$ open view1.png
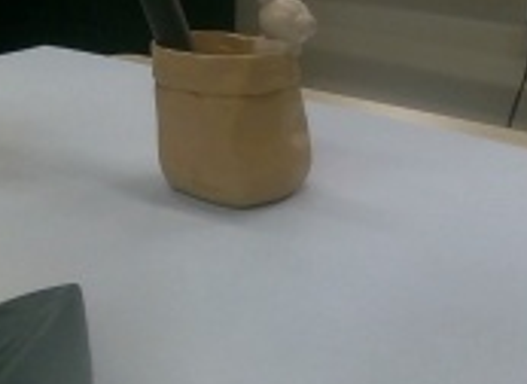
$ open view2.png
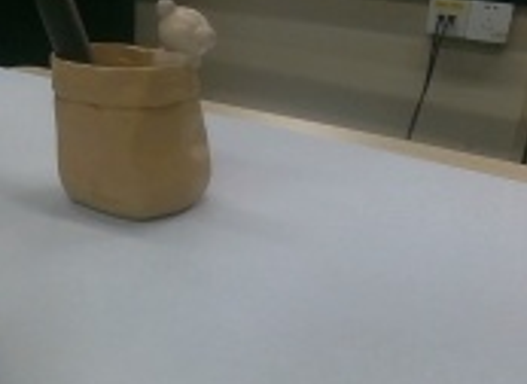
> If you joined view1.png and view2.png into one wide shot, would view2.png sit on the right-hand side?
yes
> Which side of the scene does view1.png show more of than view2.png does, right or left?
left
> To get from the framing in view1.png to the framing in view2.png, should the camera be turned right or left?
right
